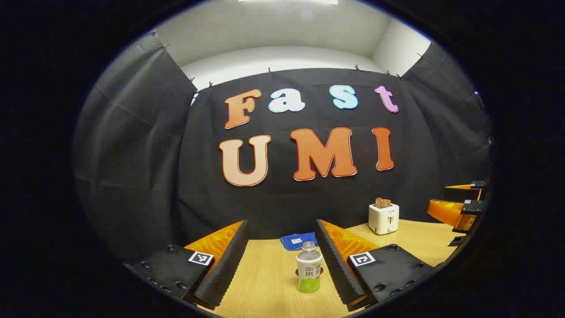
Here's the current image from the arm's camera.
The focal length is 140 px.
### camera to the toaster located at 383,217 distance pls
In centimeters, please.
48.2

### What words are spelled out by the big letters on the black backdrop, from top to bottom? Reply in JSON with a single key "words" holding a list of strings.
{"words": ["Fast", "UMI"]}

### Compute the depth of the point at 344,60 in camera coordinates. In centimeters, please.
106.1

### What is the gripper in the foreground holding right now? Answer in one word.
Nothing

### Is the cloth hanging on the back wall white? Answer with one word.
No

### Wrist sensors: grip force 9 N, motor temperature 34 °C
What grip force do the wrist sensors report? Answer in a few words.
9 N

